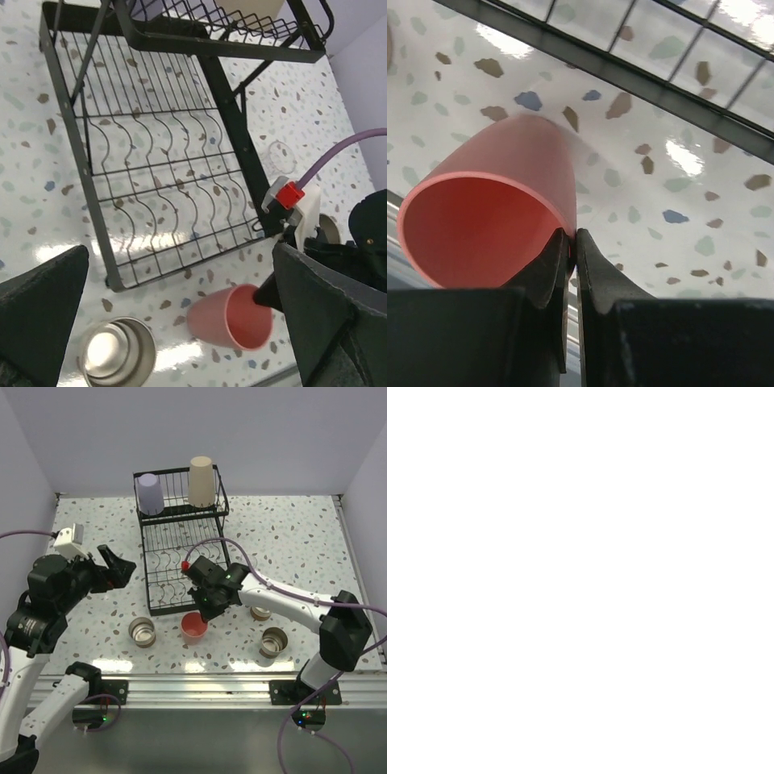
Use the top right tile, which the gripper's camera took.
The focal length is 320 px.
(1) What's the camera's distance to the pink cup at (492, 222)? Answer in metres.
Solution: 0.191 metres
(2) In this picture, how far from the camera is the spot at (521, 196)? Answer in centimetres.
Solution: 21.4 centimetres
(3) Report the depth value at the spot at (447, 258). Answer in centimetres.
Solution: 15.7 centimetres
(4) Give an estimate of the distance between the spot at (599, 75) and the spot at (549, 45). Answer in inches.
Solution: 1.3 inches
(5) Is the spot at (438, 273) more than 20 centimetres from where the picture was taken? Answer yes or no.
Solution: No
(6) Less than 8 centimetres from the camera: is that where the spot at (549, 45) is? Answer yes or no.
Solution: No
